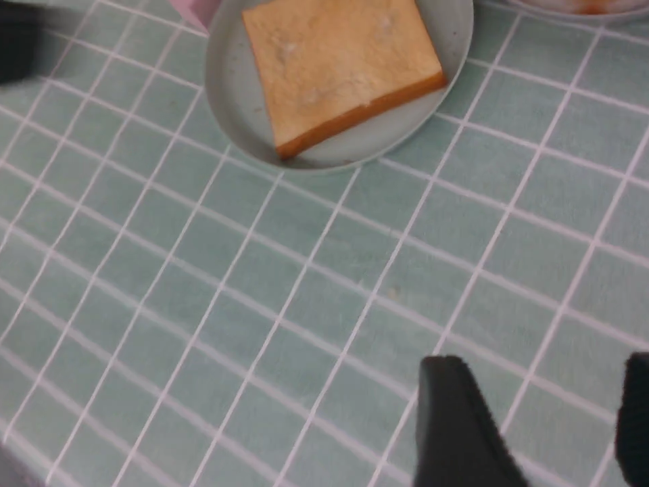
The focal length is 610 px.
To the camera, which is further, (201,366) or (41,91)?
(41,91)

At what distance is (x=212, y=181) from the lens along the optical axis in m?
0.438

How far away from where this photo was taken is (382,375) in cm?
35.9

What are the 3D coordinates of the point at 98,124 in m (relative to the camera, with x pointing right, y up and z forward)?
(-0.183, 0.097, 0.492)

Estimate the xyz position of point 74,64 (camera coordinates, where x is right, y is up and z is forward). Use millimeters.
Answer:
(-215, 153, 522)

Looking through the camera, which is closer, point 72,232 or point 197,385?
point 197,385

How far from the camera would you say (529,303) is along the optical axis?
344 mm

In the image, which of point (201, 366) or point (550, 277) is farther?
point (201, 366)

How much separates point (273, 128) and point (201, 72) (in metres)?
0.107

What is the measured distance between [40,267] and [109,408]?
0.131 m

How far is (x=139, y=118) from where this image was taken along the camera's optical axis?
479 millimetres

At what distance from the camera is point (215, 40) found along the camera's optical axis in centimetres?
45.4

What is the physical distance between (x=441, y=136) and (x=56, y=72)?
344mm

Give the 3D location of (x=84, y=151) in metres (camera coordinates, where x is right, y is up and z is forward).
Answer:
(-0.193, 0.074, 0.488)

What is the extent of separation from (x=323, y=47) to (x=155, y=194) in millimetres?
163

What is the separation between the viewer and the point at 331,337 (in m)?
0.375

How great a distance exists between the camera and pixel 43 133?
510mm

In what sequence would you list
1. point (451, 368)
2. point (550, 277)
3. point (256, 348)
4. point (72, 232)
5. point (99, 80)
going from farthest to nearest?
point (99, 80), point (72, 232), point (256, 348), point (550, 277), point (451, 368)

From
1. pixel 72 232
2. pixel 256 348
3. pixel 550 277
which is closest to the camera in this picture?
pixel 550 277

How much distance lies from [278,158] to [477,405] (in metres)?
0.340

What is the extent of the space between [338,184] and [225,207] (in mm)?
83

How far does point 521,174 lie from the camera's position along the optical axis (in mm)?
367

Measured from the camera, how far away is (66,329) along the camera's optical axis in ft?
1.456
